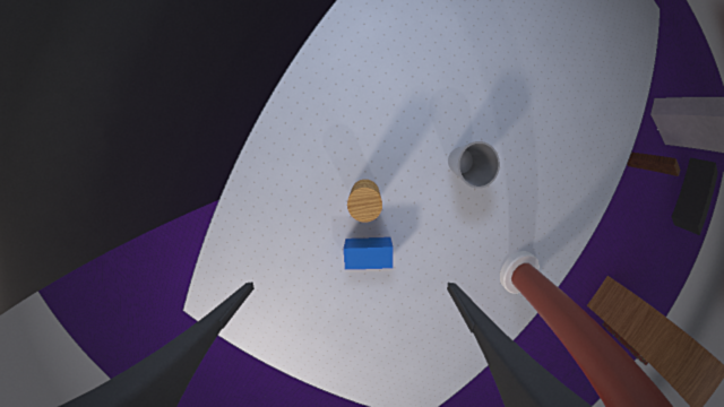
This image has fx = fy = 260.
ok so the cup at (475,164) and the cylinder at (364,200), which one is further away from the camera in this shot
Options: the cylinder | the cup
the cup
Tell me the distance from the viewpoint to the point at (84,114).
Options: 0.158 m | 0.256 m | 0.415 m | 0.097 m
0.256 m
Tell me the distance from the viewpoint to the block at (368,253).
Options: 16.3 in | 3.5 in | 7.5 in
16.3 in
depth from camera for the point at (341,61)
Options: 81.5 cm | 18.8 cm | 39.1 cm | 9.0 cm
39.1 cm
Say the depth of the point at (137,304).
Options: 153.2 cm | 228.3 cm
153.2 cm
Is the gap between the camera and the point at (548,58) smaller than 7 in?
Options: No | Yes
No
